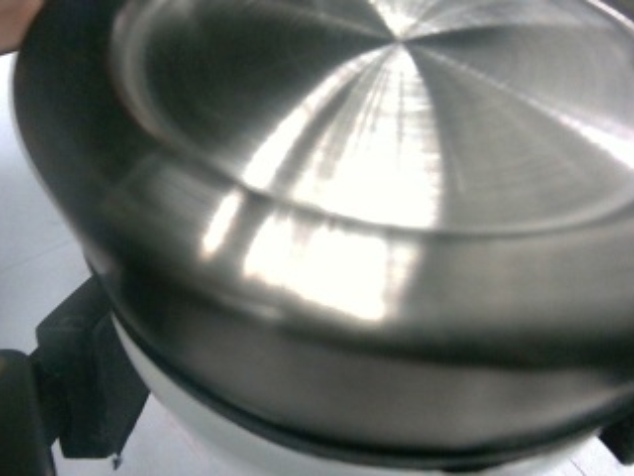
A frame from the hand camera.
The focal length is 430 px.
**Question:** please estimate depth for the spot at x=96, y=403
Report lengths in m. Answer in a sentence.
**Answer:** The camera sees the spot at x=96, y=403 at a depth of 0.067 m.

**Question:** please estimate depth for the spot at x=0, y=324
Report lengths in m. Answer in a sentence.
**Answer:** The camera sees the spot at x=0, y=324 at a depth of 0.200 m.

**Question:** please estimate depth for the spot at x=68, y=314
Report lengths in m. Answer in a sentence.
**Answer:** The camera sees the spot at x=68, y=314 at a depth of 0.068 m.

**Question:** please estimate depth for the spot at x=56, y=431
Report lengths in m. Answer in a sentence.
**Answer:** The camera sees the spot at x=56, y=431 at a depth of 0.064 m.

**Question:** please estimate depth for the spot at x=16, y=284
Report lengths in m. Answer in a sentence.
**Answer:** The camera sees the spot at x=16, y=284 at a depth of 0.214 m.

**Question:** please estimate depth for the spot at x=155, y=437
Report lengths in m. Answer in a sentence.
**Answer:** The camera sees the spot at x=155, y=437 at a depth of 0.165 m.

